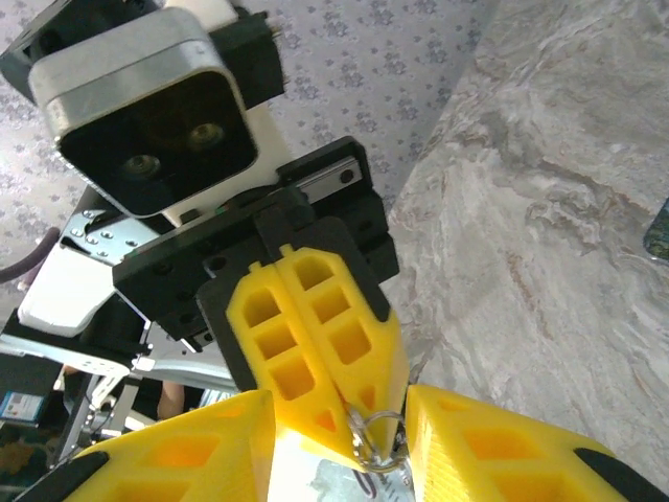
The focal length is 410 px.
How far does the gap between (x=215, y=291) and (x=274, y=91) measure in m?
0.062

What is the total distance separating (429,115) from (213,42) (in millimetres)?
774

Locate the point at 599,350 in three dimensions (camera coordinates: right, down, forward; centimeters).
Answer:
(23.6, 8.9, 36.1)

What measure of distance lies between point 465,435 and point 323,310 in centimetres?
6.2

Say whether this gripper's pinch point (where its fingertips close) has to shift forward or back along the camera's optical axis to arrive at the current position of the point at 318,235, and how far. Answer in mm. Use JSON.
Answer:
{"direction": "forward", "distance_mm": 39}

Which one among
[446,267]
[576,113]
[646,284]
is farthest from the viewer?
[446,267]

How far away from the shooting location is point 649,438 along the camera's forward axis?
30.8 centimetres

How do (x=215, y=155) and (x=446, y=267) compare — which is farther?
(x=446, y=267)

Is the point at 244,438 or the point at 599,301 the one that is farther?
the point at 599,301

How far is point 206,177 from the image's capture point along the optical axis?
0.119 meters

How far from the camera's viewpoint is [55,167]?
656 mm

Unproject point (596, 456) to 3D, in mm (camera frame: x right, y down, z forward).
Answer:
(39, 31, 60)

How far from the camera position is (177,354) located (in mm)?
461

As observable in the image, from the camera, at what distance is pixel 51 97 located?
88 mm

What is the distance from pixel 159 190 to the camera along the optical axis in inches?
4.50

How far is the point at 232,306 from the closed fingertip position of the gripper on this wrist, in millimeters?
48

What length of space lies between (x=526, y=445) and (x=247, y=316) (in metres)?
0.083

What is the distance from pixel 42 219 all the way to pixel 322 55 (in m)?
0.551

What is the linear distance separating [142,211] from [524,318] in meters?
0.422

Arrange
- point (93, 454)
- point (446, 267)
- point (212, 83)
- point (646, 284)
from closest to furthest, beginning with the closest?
point (93, 454) < point (212, 83) < point (646, 284) < point (446, 267)

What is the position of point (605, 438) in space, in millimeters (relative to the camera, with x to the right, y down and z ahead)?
(223, 154, 333)

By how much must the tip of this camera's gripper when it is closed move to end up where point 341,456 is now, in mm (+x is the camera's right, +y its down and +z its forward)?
(0, 19, 14)

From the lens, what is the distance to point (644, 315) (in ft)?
1.113

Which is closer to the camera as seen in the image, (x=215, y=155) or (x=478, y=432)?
(x=478, y=432)

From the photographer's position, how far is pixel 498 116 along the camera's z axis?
59.4cm

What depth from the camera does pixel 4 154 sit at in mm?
630

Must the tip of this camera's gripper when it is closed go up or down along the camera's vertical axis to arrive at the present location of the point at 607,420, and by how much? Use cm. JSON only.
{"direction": "down", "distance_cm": 10.6}
